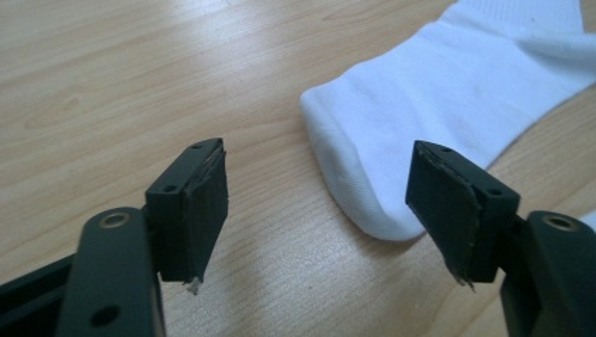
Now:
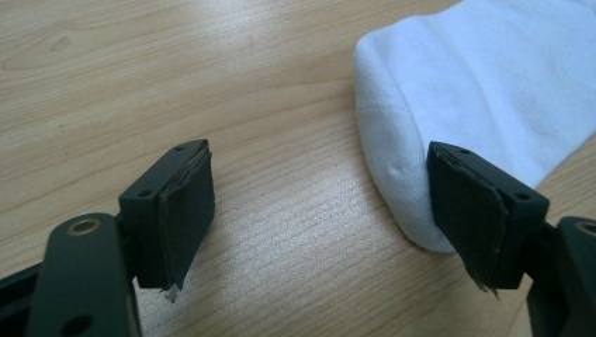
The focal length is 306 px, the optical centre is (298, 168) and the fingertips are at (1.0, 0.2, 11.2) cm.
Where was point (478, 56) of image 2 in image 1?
[414, 87]
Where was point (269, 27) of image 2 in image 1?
[239, 77]
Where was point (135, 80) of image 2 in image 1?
[130, 129]
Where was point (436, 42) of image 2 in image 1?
[376, 80]
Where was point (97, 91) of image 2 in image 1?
[99, 140]
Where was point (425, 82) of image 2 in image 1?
[368, 115]
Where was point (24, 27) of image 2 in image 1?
[43, 93]
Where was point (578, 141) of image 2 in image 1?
[497, 151]
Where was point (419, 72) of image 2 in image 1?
[363, 108]
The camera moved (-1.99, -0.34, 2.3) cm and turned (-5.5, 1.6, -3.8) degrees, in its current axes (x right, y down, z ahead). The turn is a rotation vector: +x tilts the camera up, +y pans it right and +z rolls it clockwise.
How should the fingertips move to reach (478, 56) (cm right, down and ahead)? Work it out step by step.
Same point in image 1: (414, 87)
Lens distortion: small
Corrected for the turn = (414, 87) rotated by (5.5, -1.6, 3.8) degrees = (414, 64)
Shift in x = 414 − 478 = -64 px
Pixels from centre = 414 − 298 = 116 px
Depth = (focal length × move right − pixels from centre × move ahead) / shift = (306 × (-1.99) − 116 × 2.3) / (-64) = (-608.94 − 266.8) / (-64) = -875.74 / (-64) = 13.7 cm
Right of the camera ≈ 8.2 cm
Down from the camera ≈ -5.1 cm
From the fingertips = (right, down, depth) − fingertips = (8.2, -5.1, 13.7) − (1.0, 0.2, 11.2) = (7.2, -5.3, 2.5) cm
Between the fingers? no
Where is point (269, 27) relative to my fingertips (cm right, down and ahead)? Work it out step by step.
Same point in image 1: (239, 77)
Lens distortion: small
Corrected for the turn = (239, 77) rotated by (5.5, -1.6, 3.8) degrees = (235, 39)
Shift in x = 235 − 269 = -34 px
Pixels from centre = 235 − 298 = -63 px
Depth = (focal length × move right − pixels from centre × move ahead) / shift = (306 × (-1.99) − (-63) × 2.3) / (-34) = (-608.94 − (-144.9)) / (-34) = -464.04 / (-34) = 13.6 cm
Right of the camera = (x − centre x) × depth / focal length = (269 − 298) × 13.6 / 306 = -1.3 cm
Down from the camera = (y − centre y) × depth / focal length = (27 − 168) × 13.6 / 306 = -6.3 cm
From the fingertips = (right, down, depth) − fingertips = (-1.3, -6.3, 13.6) − (1.0, 0.2, 11.2) = (-2.3, -6.5, 2.4) cm
Between the fingers? no
